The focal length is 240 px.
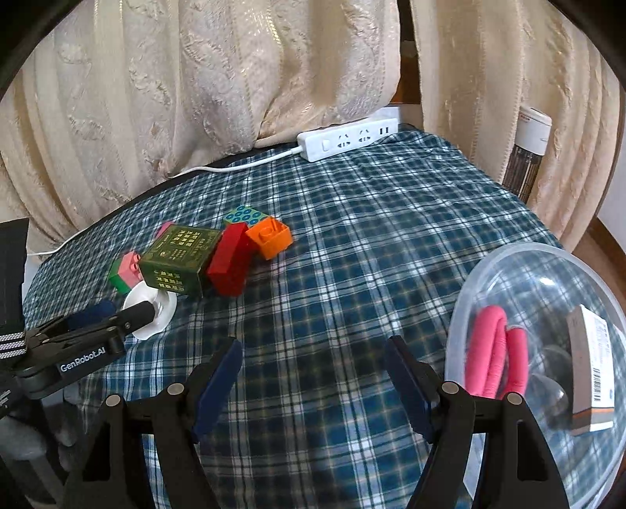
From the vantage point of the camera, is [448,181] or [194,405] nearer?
[194,405]

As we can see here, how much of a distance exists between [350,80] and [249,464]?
16.48 inches

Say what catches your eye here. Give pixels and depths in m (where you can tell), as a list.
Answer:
- clear bowl (548, 266)
- bench (372, 235): 0.221 m

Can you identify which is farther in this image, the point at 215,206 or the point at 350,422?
the point at 215,206

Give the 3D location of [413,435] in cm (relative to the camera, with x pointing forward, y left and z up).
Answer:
(11.3, -5.9, -9.6)

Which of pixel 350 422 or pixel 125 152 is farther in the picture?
pixel 125 152

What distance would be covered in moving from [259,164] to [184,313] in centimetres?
25.4

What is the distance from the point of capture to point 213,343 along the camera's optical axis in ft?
0.572

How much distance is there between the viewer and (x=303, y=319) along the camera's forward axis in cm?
17.8

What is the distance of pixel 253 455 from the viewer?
11.8 centimetres

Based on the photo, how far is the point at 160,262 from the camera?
0.572 feet

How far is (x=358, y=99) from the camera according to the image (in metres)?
0.279

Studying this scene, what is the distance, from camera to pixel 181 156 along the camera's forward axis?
37.9 centimetres

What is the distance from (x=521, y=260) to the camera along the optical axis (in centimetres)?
14.7

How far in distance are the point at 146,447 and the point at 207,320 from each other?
0.416ft

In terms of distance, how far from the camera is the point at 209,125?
326mm

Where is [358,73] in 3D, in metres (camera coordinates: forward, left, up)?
(0.241, -0.060, 0.279)

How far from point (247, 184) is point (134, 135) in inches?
11.46
